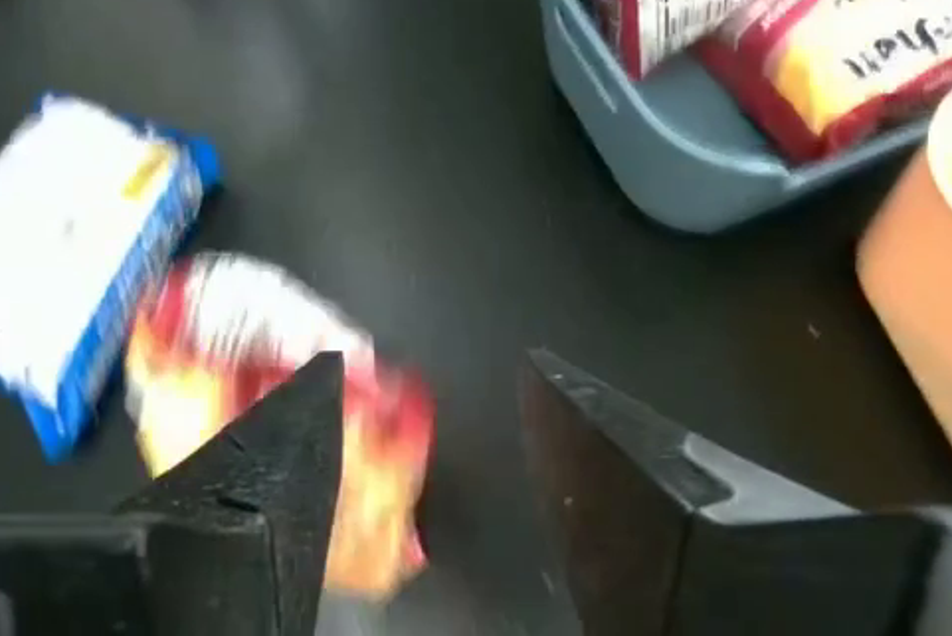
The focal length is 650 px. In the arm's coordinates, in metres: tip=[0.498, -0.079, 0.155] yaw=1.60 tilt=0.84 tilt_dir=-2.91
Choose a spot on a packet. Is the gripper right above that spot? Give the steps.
Packet: pixel (48, 252)
Where the gripper would land: (498, 496)
Error right in the image: about -0.186 m
Error up in the image: about 0.100 m
Image right, in the arm's axes = (cos(yaw), sin(yaw)) = (cos(1.60), sin(1.60)) = (-0.029, 1.000)
Image up, in the arm's axes = (-sin(yaw), cos(yaw)) = (-1.000, -0.029)
Move = error right * image right + error up * image up = -0.186 * (-0.029, 1.000) + 0.100 * (-1.000, -0.029) = (-0.095, -0.189) m
Goal = tip + move = (0.498, -0.079) + (-0.095, -0.189) = (0.403, -0.268) m
Length of the move = sqrt((-0.095)^2 + (-0.189)^2) = 0.212 m
Lined up (within 0.02 m)? 0.212 >= 0.02, so no
